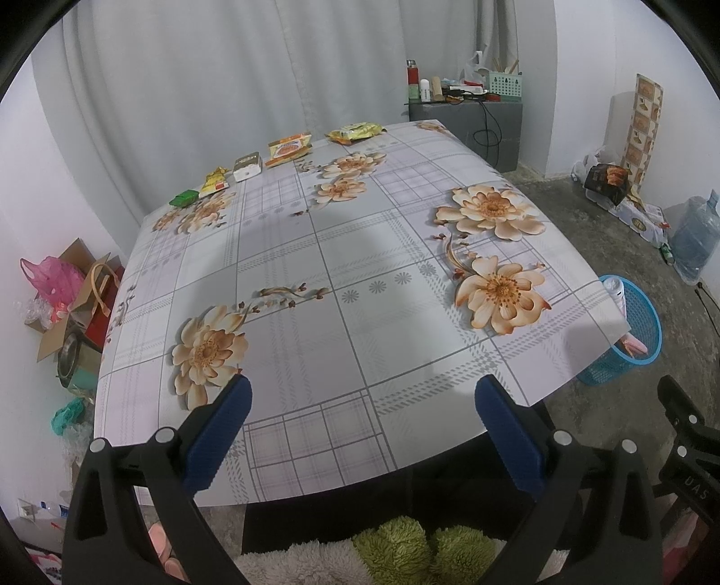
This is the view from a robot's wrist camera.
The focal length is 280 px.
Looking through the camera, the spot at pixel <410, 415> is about 17.5 centimeters away.
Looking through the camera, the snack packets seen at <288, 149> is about 48.6 centimeters away.
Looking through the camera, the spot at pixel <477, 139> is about 100.5 centimeters away.
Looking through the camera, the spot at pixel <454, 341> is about 20.3 centimeters away.
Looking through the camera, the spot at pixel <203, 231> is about 38.1 centimeters away.
